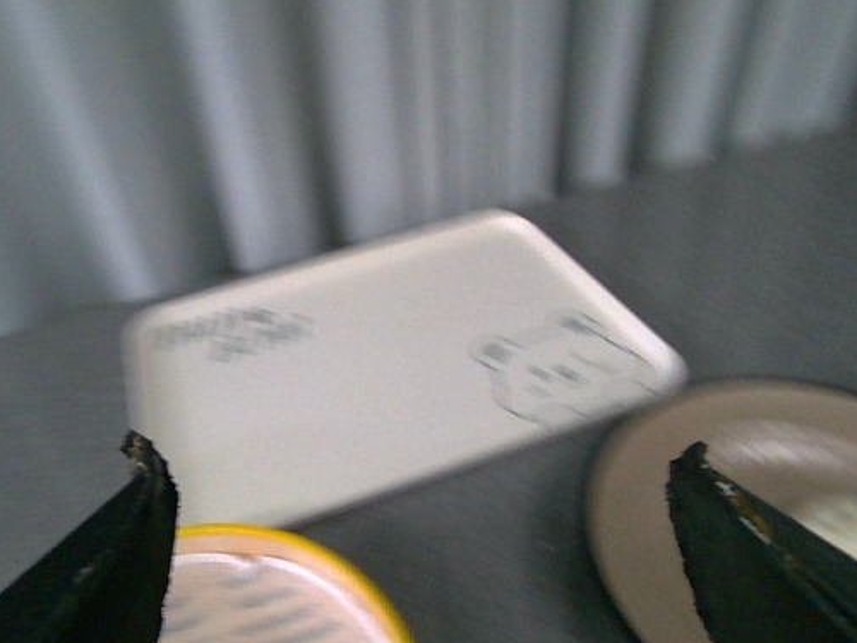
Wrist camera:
- left/right shift for the plate @ (796, 443): Right 24.6 cm
- the plate @ (796, 443) approach depth from the fingertips: 22.9 cm
